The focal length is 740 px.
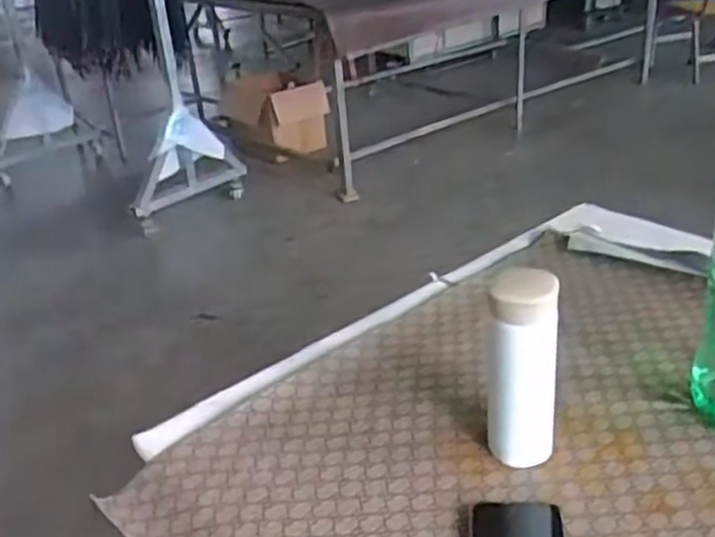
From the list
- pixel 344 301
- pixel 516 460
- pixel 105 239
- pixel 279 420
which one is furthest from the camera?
pixel 105 239

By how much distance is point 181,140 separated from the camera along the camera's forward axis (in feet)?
7.30

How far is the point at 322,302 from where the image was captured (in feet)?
7.21

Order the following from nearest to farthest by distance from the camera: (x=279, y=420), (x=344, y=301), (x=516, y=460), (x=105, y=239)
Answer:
(x=516, y=460)
(x=279, y=420)
(x=344, y=301)
(x=105, y=239)

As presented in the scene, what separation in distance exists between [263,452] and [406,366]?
7.15 inches

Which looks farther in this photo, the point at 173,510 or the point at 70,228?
the point at 70,228

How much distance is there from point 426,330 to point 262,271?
1509 millimetres

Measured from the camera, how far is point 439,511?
611 mm

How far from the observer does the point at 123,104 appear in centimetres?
235.2

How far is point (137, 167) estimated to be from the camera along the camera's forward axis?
7.825 feet

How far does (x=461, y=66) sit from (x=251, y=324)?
129.9 cm

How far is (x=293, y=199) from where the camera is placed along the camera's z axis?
7.655 feet

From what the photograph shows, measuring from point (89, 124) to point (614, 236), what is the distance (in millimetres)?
1957

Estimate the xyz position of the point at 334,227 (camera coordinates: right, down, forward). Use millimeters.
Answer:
(-72, -127, 2322)

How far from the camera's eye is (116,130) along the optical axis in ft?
7.83

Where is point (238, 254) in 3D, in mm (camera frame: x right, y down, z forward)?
(-370, -42, 2323)

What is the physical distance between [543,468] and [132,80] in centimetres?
199.3

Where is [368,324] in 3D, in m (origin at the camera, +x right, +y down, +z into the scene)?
(0.013, 0.066, 0.880)

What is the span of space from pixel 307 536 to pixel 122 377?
168.4 centimetres

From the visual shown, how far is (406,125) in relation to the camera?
2858mm

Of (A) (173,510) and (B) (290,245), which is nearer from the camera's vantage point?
(A) (173,510)

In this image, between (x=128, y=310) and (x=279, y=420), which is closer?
(x=279, y=420)

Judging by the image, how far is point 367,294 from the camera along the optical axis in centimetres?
216.4
